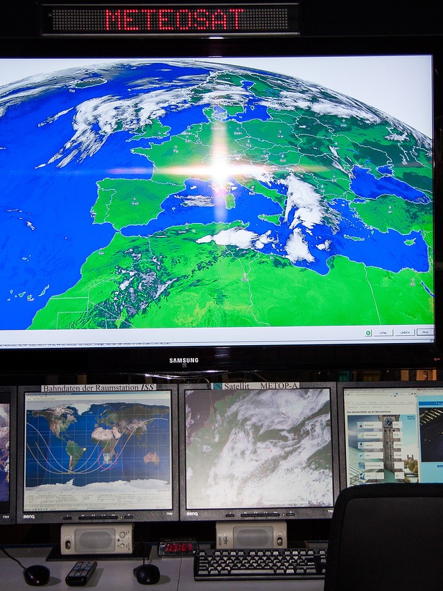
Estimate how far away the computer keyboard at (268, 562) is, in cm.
171.8
